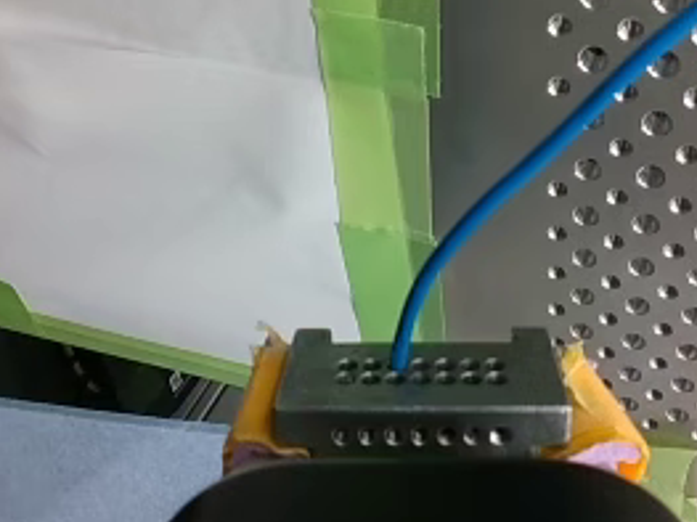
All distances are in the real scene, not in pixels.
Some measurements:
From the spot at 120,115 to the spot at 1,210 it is 0.15 metres.
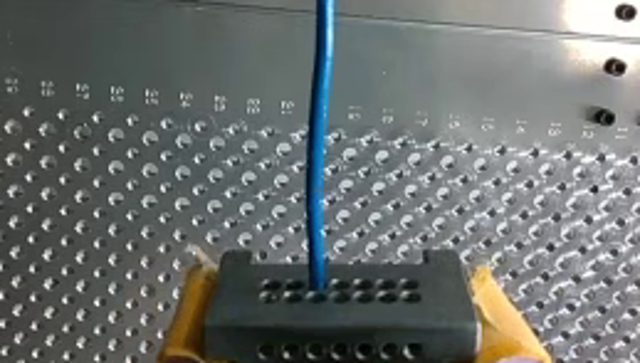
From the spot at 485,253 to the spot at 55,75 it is 0.28 metres.
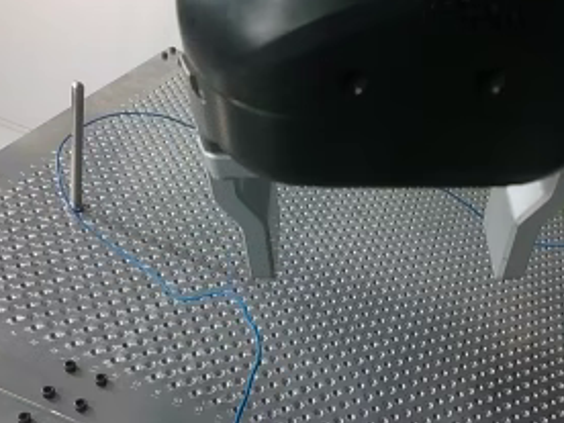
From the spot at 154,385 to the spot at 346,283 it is 0.26 metres.
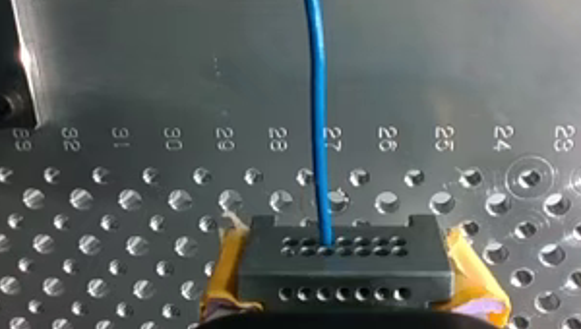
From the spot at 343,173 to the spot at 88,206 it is 0.10 metres.
